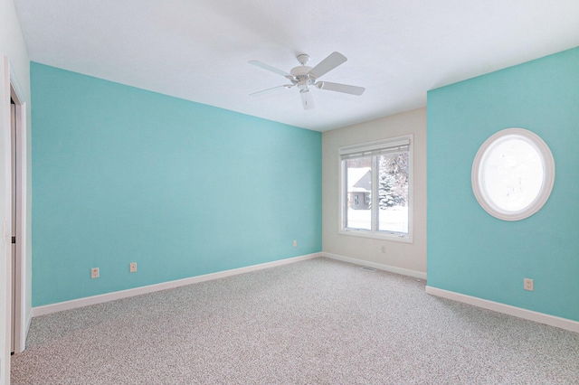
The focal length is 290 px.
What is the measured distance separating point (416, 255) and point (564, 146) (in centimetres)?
229

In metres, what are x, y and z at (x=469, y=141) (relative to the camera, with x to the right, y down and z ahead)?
(2.05, -0.58, 3.35)

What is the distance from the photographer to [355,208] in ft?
18.0

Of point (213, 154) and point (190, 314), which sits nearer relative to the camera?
point (190, 314)

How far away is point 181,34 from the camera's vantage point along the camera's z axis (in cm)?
245

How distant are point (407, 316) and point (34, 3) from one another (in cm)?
407

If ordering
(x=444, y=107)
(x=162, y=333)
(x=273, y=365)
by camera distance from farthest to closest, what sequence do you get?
(x=444, y=107)
(x=162, y=333)
(x=273, y=365)

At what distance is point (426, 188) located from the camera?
4.05m

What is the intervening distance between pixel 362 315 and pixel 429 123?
2.47 m

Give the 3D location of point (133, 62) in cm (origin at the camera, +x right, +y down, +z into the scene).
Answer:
(-157, -131, 296)

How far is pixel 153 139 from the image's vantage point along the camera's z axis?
377 centimetres

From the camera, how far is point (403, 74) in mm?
3217

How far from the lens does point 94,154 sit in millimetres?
3316

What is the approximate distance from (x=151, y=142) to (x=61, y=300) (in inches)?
78.9

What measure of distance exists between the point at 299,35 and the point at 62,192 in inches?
114

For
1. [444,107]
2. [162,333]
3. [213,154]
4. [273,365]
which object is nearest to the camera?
[273,365]

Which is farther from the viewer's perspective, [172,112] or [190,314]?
[172,112]

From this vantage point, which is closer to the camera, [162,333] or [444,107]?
[162,333]

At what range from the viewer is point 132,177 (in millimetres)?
3598

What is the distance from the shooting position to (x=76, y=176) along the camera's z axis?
10.5ft

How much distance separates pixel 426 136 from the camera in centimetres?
405

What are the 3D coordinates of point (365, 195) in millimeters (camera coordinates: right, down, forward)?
(1365, 57, 5242)

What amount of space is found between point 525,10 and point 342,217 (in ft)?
13.0
